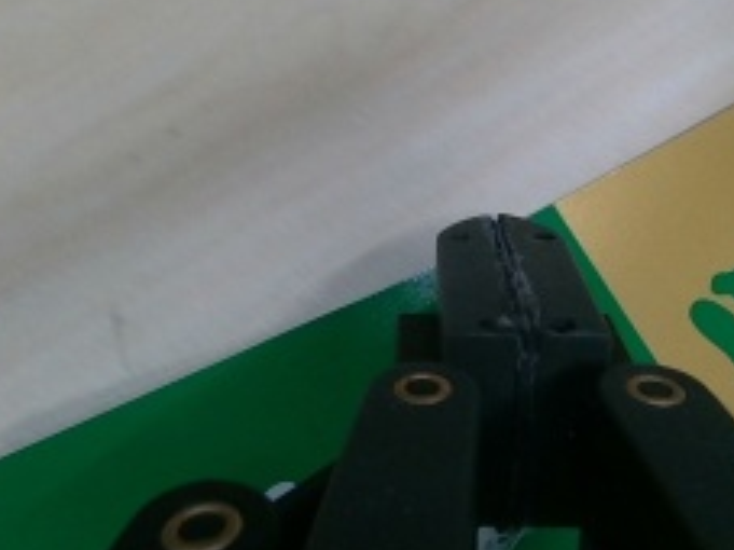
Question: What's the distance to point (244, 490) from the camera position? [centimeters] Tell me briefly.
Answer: The z-distance from the camera to point (244, 490) is 6.4 cm.

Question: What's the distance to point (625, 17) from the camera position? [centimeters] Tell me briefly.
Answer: The z-distance from the camera to point (625, 17) is 12.8 cm.

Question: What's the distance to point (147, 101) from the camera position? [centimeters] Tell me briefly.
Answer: The z-distance from the camera to point (147, 101) is 12.9 cm.

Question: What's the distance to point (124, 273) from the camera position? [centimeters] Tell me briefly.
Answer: The z-distance from the camera to point (124, 273) is 11.9 cm.

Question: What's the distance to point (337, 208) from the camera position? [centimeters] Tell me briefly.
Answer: The z-distance from the camera to point (337, 208) is 12.1 cm.

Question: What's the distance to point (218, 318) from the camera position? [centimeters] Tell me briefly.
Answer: The z-distance from the camera to point (218, 318) is 11.6 cm.

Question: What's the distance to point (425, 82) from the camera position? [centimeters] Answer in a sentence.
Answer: The distance from the camera to point (425, 82) comes out to 12.7 cm.

